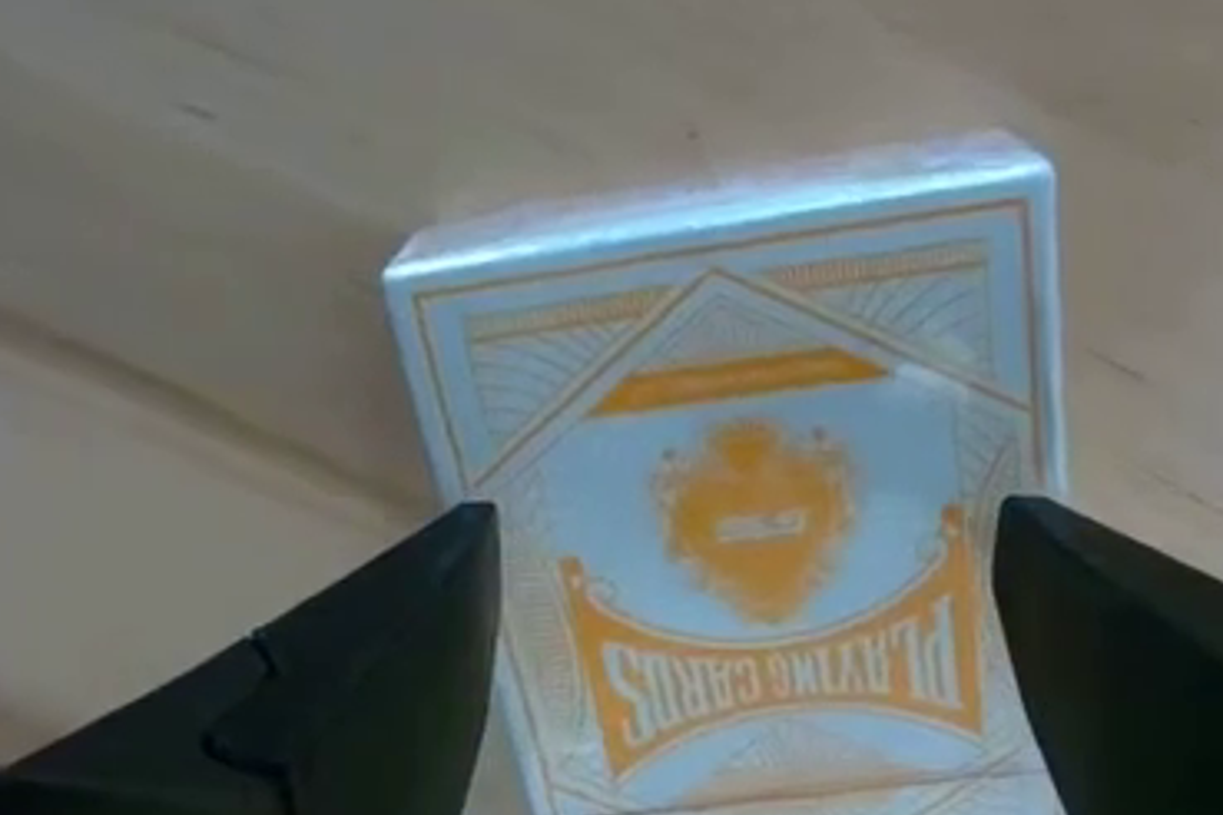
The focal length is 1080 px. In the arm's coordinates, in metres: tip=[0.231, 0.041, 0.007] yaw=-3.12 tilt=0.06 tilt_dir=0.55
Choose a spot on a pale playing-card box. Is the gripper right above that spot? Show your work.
Pale playing-card box: at (734, 548)
Spot straight below the gripper: (756, 516)
Error right in the image ~ -0.002 m
Error up in the image ~ -0.005 m
Image right, in the arm's axes = (cos(yaw), sin(yaw)) = (cos(-3.12), sin(-3.12)) = (-1.000, -0.022)
Image up, in the arm's axes = (-sin(yaw), cos(yaw)) = (0.022, -1.000)
Move = error right * image right + error up * image up = -0.002 * (-1.000, -0.022) + (-0.005) * (0.022, -1.000) = (0.002, 0.005) m
Target = tip + move = (0.231, 0.041) + (0.002, 0.005) = (0.233, 0.046) m
Distance to move = sqrt(0.002**2 + 0.005**2) = 0.005 m
Lined up (within 0.02 m)? 0.005 < 0.02, so yes
